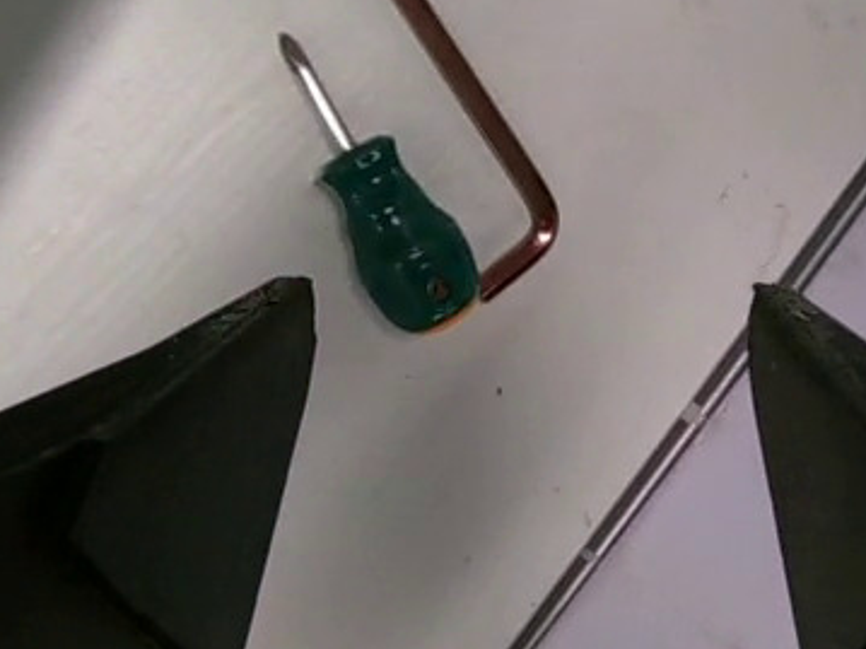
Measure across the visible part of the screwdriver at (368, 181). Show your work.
Actual size ≈ 9.8 cm
Opposite edges: (285, 35), (447, 320)
Size in pixels = √((447 − 285)² + (320 − 35)²) = 328 px
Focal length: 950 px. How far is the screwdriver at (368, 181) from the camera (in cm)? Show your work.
Depth = focal length × actual size ÷ size in pixels = 950 × 9.8 ÷ 328 = 28.4 cm
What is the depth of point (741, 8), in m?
0.350
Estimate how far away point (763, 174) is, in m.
0.363
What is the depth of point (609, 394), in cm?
34.5
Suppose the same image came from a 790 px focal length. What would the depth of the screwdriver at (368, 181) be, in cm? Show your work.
Depth = focal length × actual size ÷ size in pixels = 790 × 9.8 ÷ 328 = 23.6 cm
